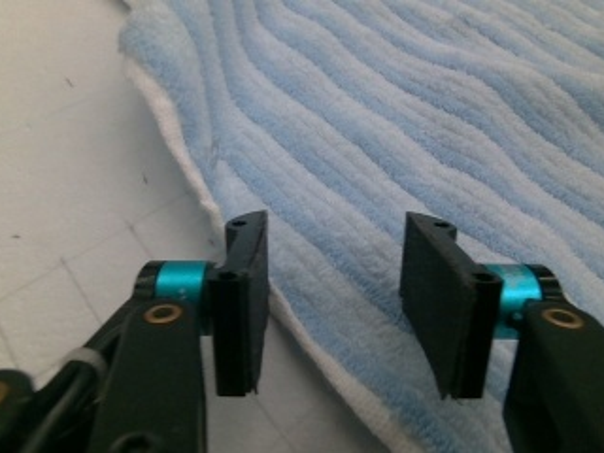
Q: The surface at x=38, y=278 further away than the surface at x=436, y=129? (yes/no)
A: no
Q: please estimate depth for the surface at x=429, y=142
A: 0.138 m
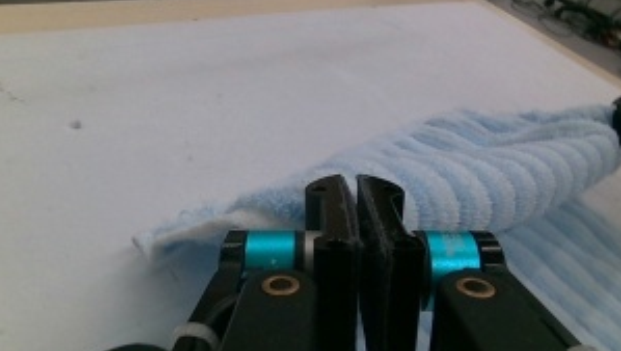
Q: The surface at x=495, y=187 further away than the surface at x=514, y=333? (yes/no)
A: yes
Q: please estimate depth for the surface at x=123, y=318
A: 0.160 m
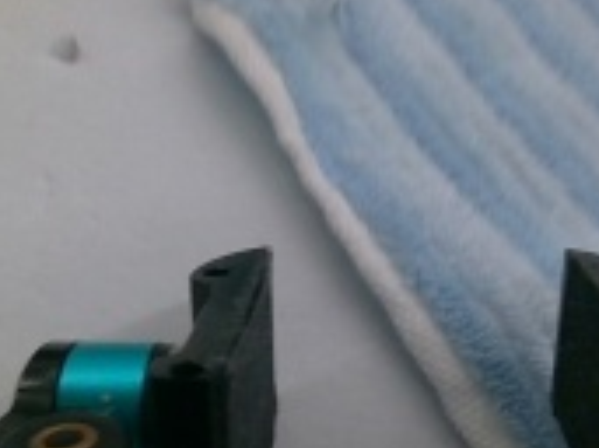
Q: The surface at x=432, y=393 further away than the surface at x=572, y=428? (yes/no)
A: yes
Q: please estimate depth for the surface at x=173, y=99
A: 0.143 m
